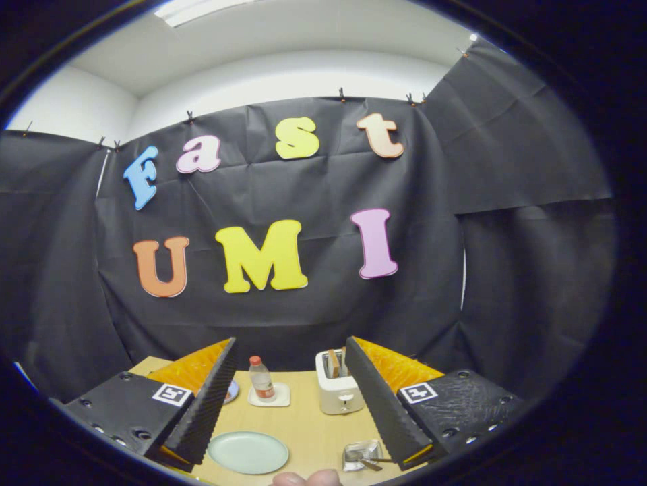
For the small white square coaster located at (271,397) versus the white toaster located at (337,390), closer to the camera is the white toaster.
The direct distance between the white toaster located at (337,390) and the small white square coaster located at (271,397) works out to 0.246 m.
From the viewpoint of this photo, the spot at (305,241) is 0.843 m away.
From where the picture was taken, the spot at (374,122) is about 0.920 m away.
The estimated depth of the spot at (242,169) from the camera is 0.842 m.
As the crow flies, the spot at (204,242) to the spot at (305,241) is 0.420 m.
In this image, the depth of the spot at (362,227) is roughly 0.857 m.
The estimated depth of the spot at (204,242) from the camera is 0.799 m.
